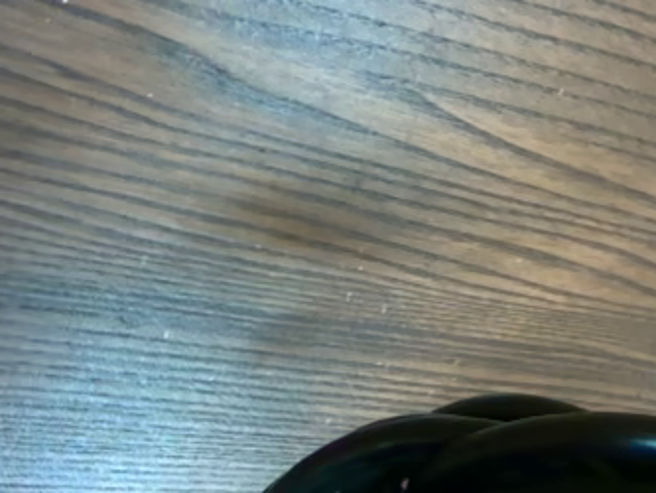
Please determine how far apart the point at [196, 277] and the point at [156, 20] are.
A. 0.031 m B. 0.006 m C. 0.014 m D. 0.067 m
D
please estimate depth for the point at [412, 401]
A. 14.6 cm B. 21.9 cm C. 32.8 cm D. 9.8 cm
B
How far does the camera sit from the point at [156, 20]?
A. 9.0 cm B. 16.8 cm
B
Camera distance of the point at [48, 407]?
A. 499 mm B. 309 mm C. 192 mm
C
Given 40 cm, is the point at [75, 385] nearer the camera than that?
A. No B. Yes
B
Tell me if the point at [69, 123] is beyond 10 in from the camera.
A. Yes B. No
B
